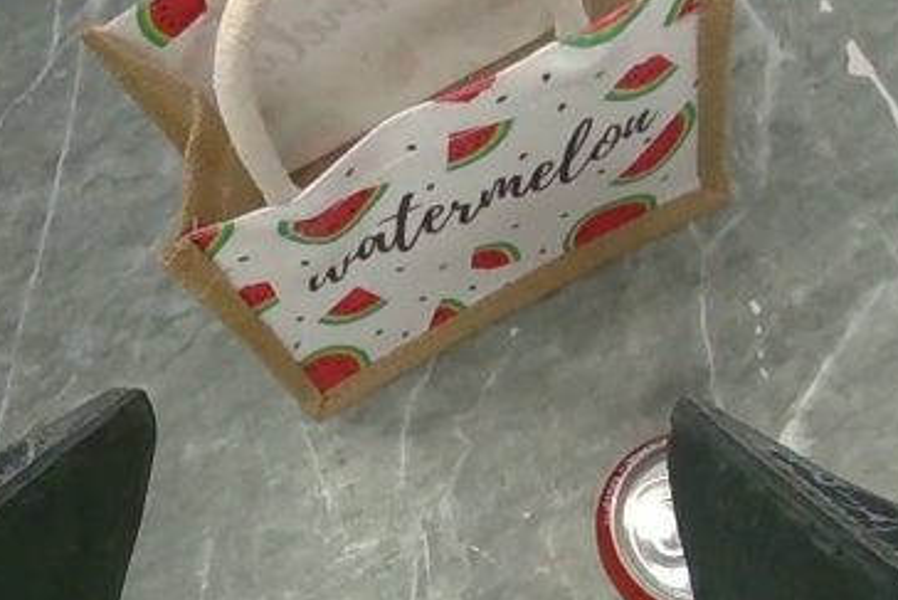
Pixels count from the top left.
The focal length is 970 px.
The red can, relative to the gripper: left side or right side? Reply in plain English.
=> Measured against the claw, the red can lies right.
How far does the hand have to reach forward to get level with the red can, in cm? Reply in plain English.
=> Only counting the approach direction, the red can is forward of the fingertip plane by 5.5 cm.
